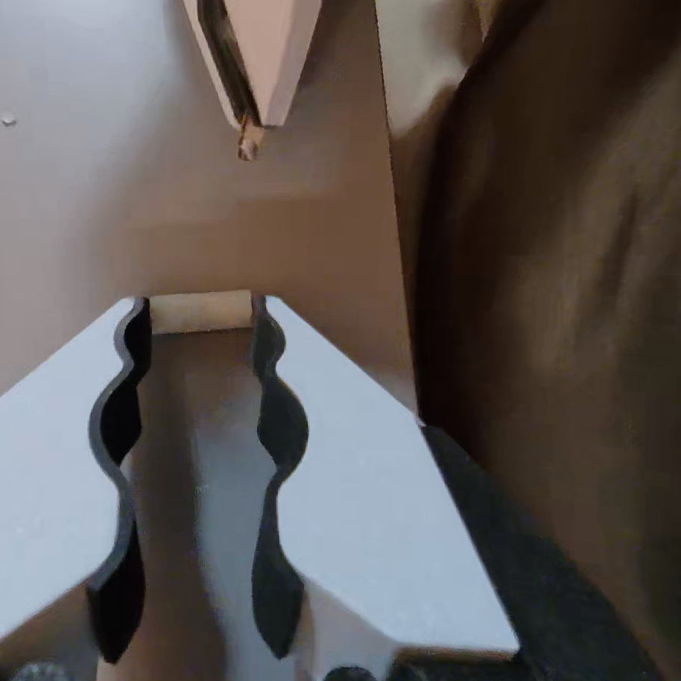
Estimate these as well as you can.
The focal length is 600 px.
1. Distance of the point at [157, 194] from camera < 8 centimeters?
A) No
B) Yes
A)
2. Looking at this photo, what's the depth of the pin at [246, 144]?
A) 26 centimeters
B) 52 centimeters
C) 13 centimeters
C)
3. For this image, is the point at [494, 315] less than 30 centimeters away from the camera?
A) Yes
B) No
A)
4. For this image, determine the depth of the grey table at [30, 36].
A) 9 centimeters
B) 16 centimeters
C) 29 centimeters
B)
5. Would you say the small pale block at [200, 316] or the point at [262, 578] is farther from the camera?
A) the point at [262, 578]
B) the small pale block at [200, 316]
B)
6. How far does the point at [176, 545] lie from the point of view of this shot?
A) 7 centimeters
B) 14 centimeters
B)
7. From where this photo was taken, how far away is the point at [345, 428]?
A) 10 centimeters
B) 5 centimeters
A)
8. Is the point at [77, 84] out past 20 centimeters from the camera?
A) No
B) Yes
A)
